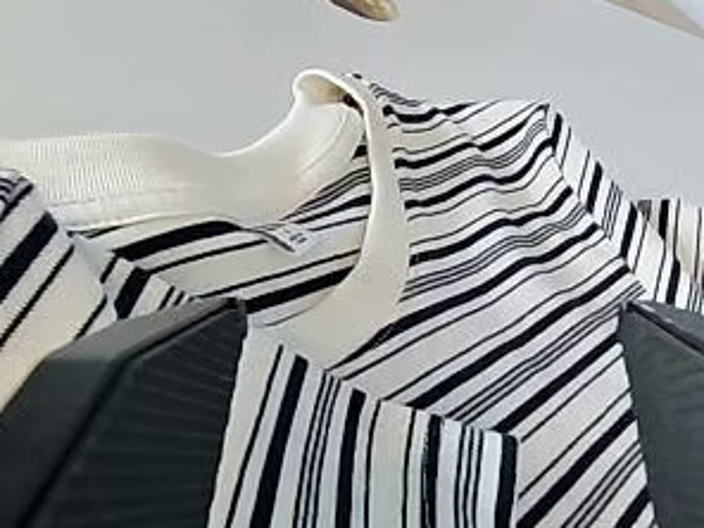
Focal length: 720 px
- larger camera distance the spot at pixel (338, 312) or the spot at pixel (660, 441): The spot at pixel (338, 312).
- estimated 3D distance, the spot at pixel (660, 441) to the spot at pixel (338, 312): 11.1 cm.
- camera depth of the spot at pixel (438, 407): 17.7 cm.
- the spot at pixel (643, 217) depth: 29.2 cm.
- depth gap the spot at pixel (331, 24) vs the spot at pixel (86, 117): 11.2 cm.
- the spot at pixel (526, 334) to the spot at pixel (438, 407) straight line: 5.1 cm.
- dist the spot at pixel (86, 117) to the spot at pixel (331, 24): 14.2 cm.
